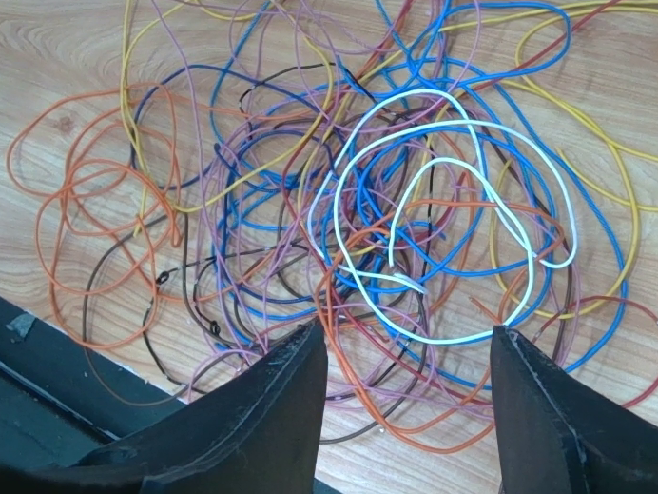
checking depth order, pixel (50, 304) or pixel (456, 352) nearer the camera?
Pixel (456, 352).
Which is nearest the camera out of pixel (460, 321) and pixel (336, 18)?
Pixel (460, 321).
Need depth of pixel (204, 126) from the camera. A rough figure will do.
0.38 m.
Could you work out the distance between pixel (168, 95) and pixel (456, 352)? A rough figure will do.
0.25 m.
